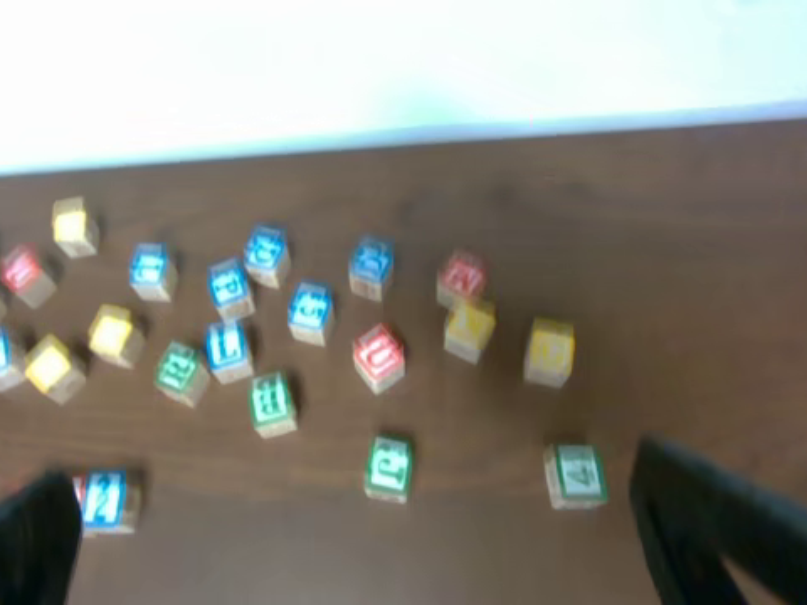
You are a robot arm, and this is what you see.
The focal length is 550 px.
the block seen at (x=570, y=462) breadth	1.4in
